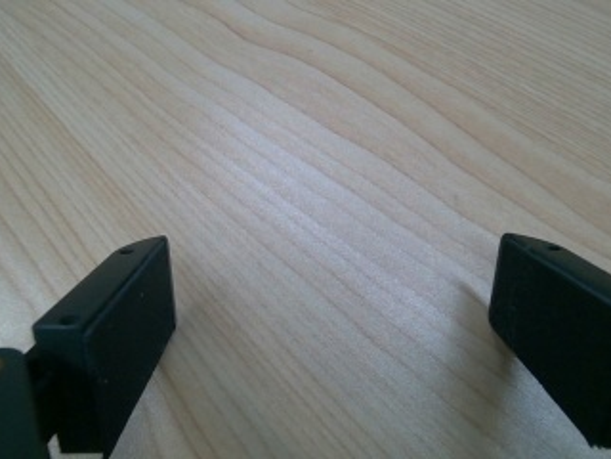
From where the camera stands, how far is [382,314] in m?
0.103

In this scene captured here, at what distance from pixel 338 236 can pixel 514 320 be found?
0.156 feet

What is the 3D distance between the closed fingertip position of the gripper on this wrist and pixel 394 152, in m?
0.040

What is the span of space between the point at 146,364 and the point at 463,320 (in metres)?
0.073

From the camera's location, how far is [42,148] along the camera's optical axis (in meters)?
0.126

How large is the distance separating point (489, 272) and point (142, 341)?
85 mm

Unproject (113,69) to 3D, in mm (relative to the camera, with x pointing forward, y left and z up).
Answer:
(144, 68, 56)

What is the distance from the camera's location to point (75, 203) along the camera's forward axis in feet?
0.384

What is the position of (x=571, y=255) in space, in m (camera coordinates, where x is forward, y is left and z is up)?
(0.074, -0.047, -0.005)

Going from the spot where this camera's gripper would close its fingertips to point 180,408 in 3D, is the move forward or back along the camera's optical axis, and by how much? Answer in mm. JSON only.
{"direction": "back", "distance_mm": 21}

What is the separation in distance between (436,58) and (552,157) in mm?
53

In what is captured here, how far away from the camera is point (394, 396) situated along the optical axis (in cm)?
9.4

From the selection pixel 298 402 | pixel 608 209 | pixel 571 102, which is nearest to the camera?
pixel 298 402

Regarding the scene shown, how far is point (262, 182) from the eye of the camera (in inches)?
4.78

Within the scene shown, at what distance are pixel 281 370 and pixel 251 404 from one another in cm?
1.0

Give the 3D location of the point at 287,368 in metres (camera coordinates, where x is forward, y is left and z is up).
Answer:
(0.096, 0.004, -0.032)

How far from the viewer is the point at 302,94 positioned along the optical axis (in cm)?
13.9

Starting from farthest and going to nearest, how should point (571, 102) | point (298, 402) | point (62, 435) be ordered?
point (571, 102) > point (298, 402) > point (62, 435)

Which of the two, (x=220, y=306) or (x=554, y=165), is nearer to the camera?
(x=220, y=306)

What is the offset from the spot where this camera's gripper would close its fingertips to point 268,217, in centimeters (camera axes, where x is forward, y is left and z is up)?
(0.3, 1.6, 1.0)

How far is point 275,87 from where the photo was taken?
5.54 inches

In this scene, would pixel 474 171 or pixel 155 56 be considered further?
pixel 155 56

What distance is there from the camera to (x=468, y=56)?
15.0 centimetres

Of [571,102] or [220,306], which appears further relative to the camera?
[571,102]

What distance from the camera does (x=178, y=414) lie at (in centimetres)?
9.1

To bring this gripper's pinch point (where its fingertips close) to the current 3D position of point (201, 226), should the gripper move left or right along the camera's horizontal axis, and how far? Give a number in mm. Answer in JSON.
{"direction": "left", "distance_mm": 35}
